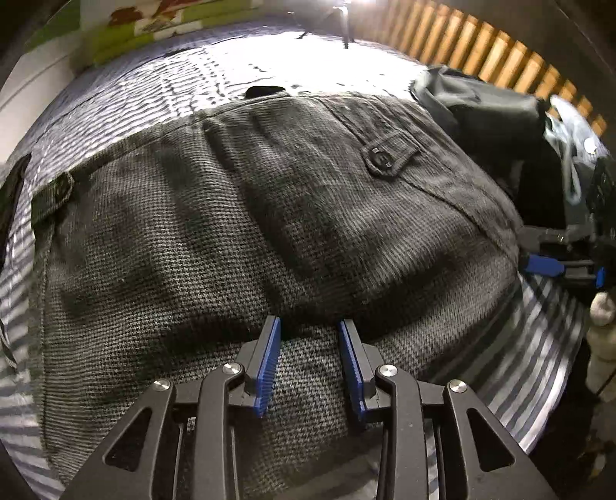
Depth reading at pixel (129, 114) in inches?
approx. 7 inches
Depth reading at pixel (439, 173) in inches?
approx. 6 inches
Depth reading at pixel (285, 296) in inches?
approx. 5 inches
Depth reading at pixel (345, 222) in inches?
approx. 5 inches
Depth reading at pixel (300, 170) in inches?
approx. 5 inches
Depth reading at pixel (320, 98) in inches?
approx. 7 inches
